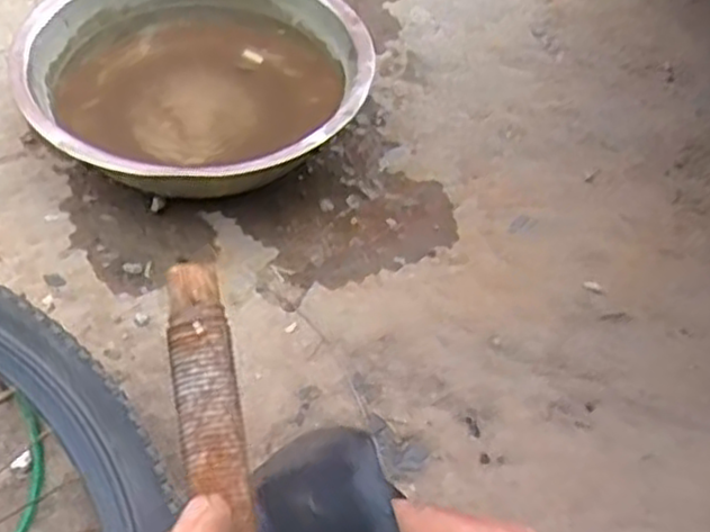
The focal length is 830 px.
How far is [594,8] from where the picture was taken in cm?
117.7

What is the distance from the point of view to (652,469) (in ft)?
2.561

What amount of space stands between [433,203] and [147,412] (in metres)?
0.394

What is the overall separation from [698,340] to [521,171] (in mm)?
273

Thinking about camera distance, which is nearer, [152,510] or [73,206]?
[152,510]

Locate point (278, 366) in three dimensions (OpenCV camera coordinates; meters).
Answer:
(-0.075, 0.098, 0.807)

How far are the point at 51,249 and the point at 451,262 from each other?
1.402 feet

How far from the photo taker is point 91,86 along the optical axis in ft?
3.182

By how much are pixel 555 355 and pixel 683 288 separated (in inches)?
6.77

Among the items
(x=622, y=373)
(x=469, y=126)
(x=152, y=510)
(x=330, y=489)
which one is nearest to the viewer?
(x=330, y=489)

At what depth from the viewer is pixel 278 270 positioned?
34.54 inches

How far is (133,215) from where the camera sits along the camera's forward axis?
0.906m

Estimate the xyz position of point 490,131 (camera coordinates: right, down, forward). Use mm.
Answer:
(163, -163, 1032)

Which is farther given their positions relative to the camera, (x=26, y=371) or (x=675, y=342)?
(x=675, y=342)

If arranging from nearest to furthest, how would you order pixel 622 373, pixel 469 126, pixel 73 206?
pixel 622 373, pixel 73 206, pixel 469 126

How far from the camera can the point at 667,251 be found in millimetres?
923

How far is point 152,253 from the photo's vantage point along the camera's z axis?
0.873 m

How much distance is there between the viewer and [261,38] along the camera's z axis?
3.439 feet

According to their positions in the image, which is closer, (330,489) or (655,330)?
(330,489)

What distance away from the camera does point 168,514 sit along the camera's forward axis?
657mm

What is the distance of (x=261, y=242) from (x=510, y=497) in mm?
369

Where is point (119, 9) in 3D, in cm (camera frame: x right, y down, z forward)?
(-28.5, -30.9, 102.0)

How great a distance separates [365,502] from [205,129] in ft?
2.506
